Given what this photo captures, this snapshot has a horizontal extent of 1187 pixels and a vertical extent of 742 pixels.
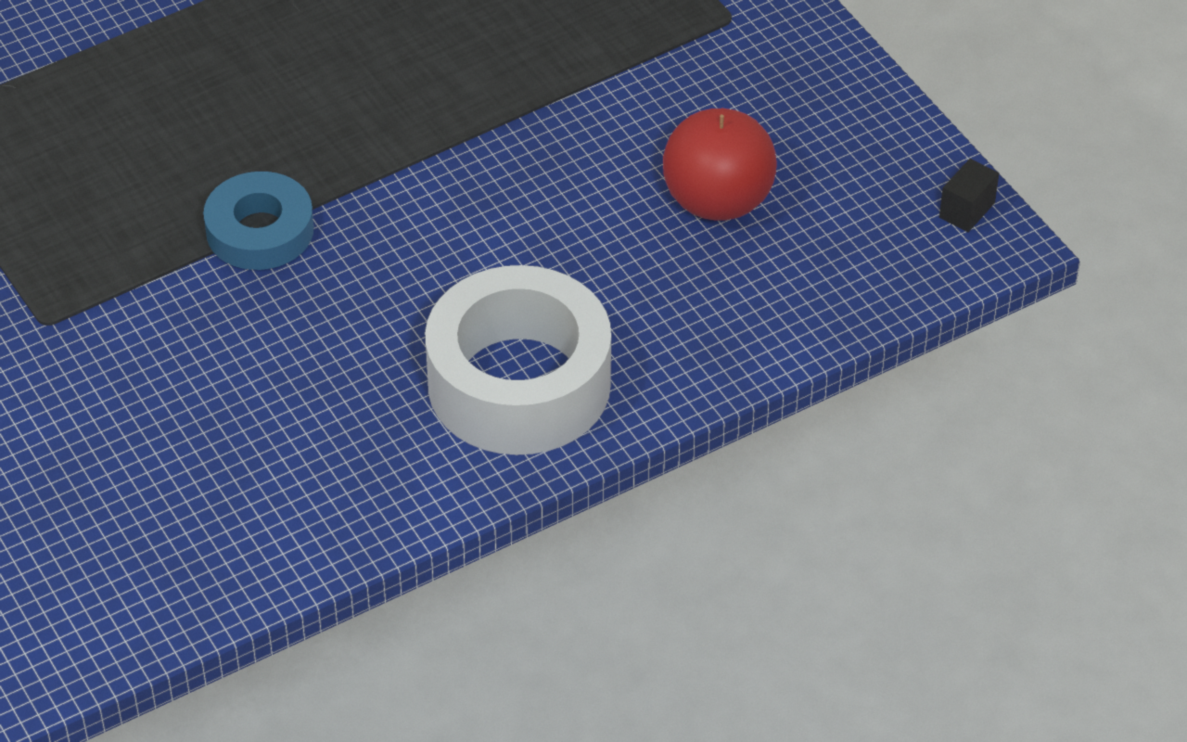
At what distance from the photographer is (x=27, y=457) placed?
78.37 inches

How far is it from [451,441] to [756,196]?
0.27 meters

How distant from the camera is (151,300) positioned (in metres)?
2.08

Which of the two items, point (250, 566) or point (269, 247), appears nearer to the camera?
point (250, 566)

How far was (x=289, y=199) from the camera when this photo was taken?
2105 mm

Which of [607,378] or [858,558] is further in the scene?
[858,558]

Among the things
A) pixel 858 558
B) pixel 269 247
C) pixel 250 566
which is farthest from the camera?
pixel 858 558

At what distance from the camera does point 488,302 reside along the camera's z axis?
2.02 metres

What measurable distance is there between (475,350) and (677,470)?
922 mm

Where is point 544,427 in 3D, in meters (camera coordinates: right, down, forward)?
(-0.030, 0.035, 1.977)

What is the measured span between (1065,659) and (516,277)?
0.96 m

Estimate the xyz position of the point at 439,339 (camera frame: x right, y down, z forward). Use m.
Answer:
(-0.096, -0.020, 1.991)

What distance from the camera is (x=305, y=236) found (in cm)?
209.5

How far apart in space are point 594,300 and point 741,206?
5.43 inches

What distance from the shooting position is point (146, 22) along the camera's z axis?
7.369 ft

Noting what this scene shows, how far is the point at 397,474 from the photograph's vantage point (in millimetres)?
1983

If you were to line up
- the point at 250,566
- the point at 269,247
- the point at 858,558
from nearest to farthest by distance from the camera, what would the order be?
the point at 250,566
the point at 269,247
the point at 858,558

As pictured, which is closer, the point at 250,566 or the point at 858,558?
the point at 250,566

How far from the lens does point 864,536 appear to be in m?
2.90

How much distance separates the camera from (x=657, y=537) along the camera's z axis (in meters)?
2.90

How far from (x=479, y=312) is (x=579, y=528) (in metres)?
0.90

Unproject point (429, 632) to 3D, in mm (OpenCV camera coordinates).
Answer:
(-145, 231, 2827)

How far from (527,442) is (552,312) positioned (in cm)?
9.3
